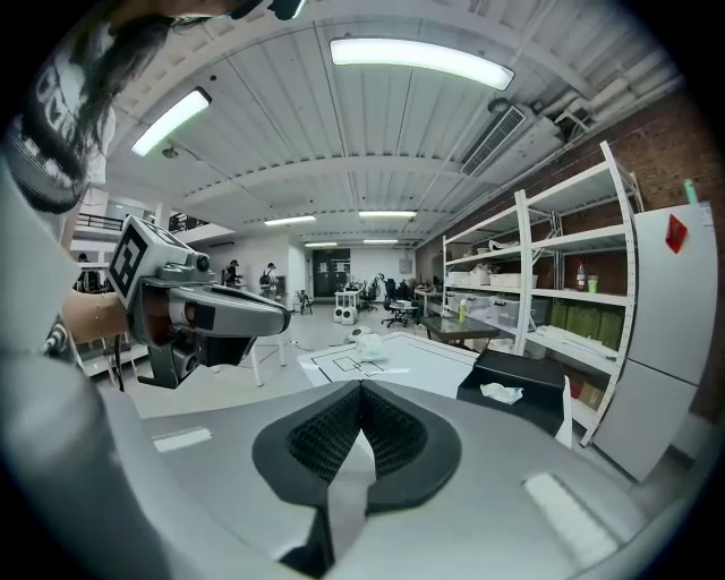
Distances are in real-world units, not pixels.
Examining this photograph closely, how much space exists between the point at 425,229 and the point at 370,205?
2478 millimetres

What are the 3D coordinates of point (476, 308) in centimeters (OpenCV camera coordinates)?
(159.5, 23.5, 212.0)

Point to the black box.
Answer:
[525, 380]

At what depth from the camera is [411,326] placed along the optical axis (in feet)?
12.907

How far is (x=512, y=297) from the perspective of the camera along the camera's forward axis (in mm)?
1715

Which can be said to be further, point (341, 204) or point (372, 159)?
point (341, 204)

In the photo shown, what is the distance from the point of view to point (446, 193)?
10.390ft

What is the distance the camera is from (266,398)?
1410 millimetres

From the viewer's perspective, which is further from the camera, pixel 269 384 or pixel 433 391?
pixel 269 384

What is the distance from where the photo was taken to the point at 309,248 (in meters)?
6.073

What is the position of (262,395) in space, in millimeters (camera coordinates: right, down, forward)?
(-1007, 1054, 1429)

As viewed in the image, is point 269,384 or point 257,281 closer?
point 269,384

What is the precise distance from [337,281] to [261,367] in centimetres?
416.0

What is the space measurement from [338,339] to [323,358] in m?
2.643

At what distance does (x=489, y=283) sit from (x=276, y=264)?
19.229 feet

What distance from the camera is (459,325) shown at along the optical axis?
61.43 inches

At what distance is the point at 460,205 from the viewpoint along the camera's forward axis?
3684 millimetres

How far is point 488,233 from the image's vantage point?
2.450 m
